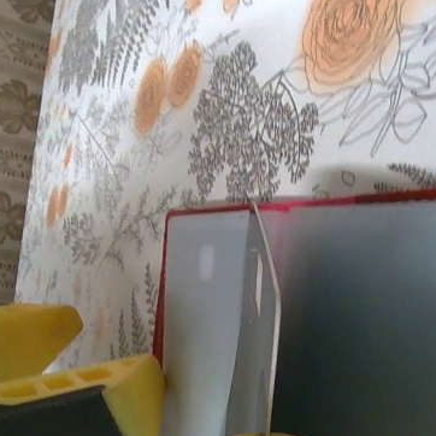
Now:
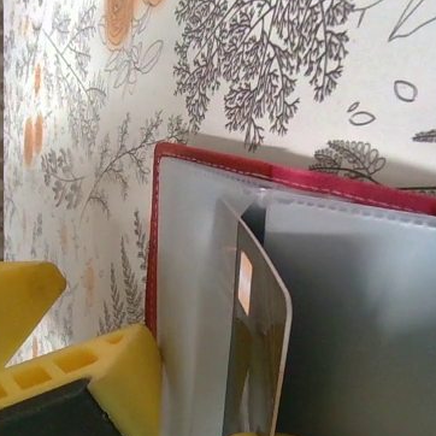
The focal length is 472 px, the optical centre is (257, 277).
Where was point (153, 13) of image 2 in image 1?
[176, 112]
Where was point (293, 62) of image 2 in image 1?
[277, 155]
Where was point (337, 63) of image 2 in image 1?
[306, 157]
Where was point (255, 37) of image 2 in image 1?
[252, 136]
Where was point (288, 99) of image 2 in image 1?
[272, 180]
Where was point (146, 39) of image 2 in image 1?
[168, 130]
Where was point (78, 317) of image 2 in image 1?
[84, 360]
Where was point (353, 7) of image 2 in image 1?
[318, 122]
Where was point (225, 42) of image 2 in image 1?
[230, 138]
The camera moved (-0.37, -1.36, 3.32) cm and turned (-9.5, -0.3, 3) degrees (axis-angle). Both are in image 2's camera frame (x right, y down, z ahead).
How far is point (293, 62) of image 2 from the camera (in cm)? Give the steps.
In image 1: (277, 155)
Lens distortion: small
Without the rotation = (277, 155) rotated by (9.5, 0.3, -3) degrees = (272, 66)
Disparity in x = 272 - 293 = -21 px
Pixels from centre = 272 - 257 = 15 px
Depth = (focal length * move right - pixels from centre * move ahead) / disparity = (472 * (-0.37) - 15 * 3.32) / (-21) = (-174.64 - 49.8) / (-21) = -224.44 / (-21) = 10.7 cm
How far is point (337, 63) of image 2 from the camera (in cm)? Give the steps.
In image 1: (306, 157)
Lens distortion: small
Without the rotation = (306, 157) rotated by (9.5, 0.3, -3) degrees = (303, 66)
Disparity in x = 303 - 337 = -34 px
Pixels from centre = 303 - 257 = 46 px
Depth = (focal length * move right - pixels from centre * move ahead) / disparity = (472 * (-0.37) - 46 * 3.32) / (-34) = (-174.64 - 152.72) / (-34) = -327.36 / (-34) = 9.6 cm
